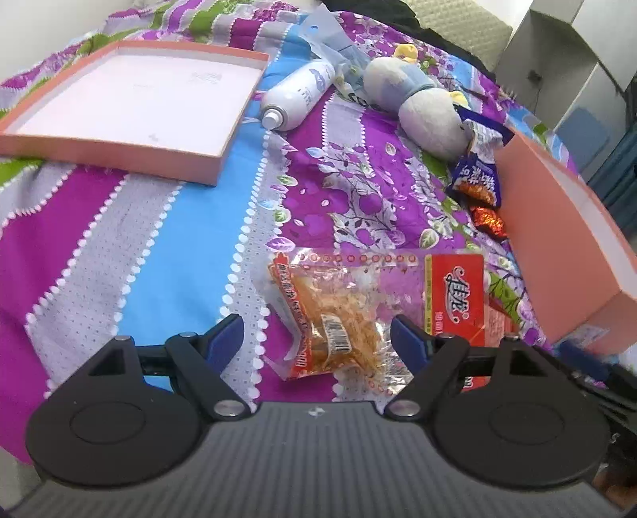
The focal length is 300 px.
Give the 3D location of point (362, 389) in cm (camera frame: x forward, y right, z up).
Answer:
(17.3, 2.8, -8.7)

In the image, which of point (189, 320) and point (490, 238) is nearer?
point (189, 320)

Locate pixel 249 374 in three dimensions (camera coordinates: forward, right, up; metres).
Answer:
(0.160, -0.040, -0.072)

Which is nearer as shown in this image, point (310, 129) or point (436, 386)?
point (436, 386)

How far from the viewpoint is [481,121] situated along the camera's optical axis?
1.195 ft

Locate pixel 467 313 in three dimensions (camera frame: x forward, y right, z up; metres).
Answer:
(0.195, 0.109, -0.046)

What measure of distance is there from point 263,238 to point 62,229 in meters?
0.17

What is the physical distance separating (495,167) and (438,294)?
1.051ft

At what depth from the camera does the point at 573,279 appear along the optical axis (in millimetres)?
236

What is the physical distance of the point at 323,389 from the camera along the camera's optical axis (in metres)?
0.17

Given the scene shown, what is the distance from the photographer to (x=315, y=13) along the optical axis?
0.40m

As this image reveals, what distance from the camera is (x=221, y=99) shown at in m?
0.35

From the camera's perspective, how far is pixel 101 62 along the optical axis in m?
0.34

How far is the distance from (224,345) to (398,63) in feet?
1.59

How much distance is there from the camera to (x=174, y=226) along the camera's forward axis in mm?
207

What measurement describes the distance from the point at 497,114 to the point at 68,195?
879 mm

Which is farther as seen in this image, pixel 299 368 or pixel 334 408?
pixel 299 368

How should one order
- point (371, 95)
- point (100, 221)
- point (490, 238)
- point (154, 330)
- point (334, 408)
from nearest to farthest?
point (334, 408), point (154, 330), point (100, 221), point (490, 238), point (371, 95)

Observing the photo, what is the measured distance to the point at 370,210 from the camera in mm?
278

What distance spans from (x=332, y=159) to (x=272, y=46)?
0.37 meters

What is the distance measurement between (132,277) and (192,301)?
4.6 cm

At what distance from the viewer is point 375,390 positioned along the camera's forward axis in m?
0.17

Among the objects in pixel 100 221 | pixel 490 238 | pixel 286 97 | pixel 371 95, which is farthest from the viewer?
pixel 371 95
